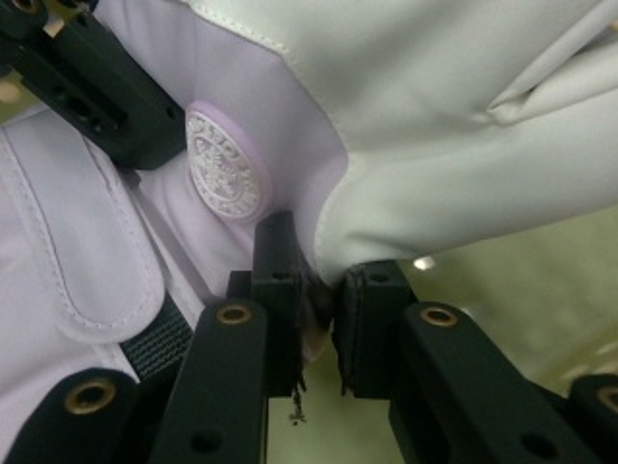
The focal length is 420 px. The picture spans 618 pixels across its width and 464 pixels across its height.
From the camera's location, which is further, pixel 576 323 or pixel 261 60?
pixel 576 323

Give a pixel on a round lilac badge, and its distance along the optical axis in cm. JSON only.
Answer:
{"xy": [223, 176], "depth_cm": 8.7}

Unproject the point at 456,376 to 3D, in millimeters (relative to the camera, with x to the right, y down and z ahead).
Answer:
(20, 19, 59)

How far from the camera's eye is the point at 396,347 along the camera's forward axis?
0.258 feet

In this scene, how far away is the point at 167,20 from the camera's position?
0.088 meters

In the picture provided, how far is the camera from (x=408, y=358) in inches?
2.78

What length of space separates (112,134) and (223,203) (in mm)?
28

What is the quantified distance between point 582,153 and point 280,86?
0.049m

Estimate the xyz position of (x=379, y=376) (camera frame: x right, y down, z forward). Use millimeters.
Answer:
(13, 28, 82)

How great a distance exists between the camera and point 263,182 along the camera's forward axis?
3.42 inches

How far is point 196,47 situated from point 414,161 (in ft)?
0.152

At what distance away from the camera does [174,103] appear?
0.088m

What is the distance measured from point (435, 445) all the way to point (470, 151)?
0.160 feet

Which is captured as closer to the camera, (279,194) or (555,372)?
(279,194)

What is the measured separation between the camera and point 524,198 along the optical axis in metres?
0.075

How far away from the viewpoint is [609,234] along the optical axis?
18.3 centimetres

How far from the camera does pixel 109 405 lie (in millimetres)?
49

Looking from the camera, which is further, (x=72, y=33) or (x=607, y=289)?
(x=607, y=289)
